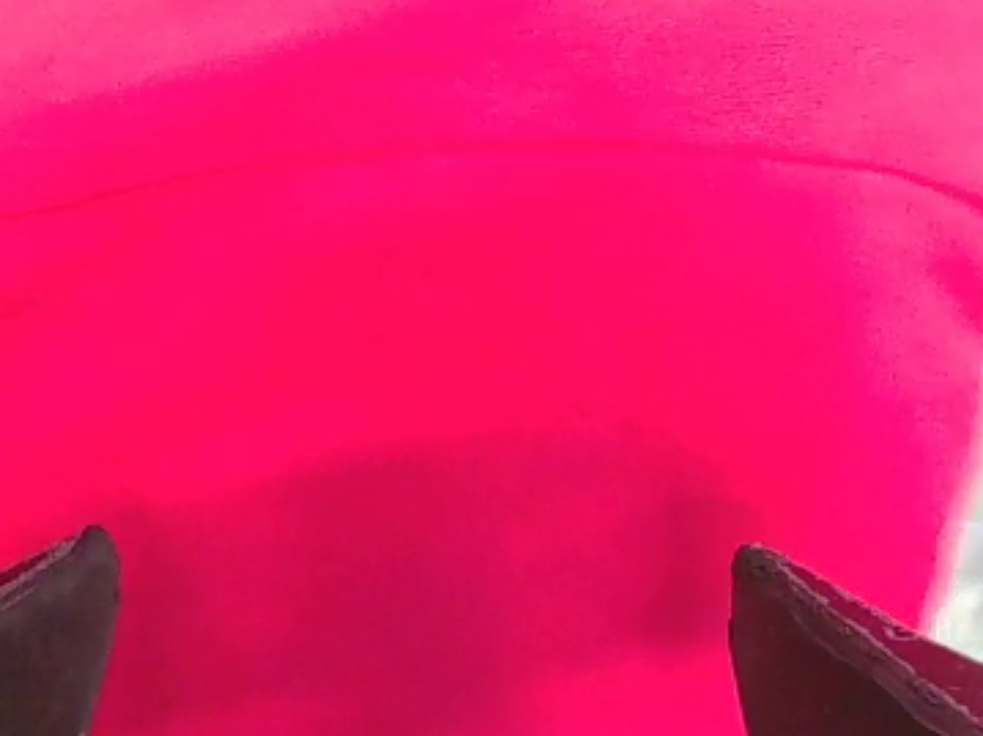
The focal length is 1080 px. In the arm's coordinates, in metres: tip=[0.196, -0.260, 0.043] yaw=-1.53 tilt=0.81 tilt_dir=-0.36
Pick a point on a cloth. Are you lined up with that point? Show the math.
Cloth: pixel (450, 206)
Where the gripper would land if it went straight down: (363, 524)
Error right in the image ≈ 0.014 m
Error up in the image ≈ 0.050 m
Image right, in the arm's axes = (cos(yaw), sin(yaw)) = (cos(-1.53), sin(-1.53)) = (0.041, -0.999)
Image up, in the arm's axes = (-sin(yaw), cos(yaw)) = (0.999, 0.041)
Move = error right × image right + error up × image up = 0.014 × (0.041, -0.999) + 0.050 × (0.999, 0.041) = (0.051, -0.012) m
Goal = tip + move = (0.196, -0.260) + (0.051, -0.012) = (0.247, -0.272) m
Distance to move = √(0.051² + (-0.012)²) = 0.052 m
Lined up (within 0.02 m)? 0.052 ≥ 0.02, so no
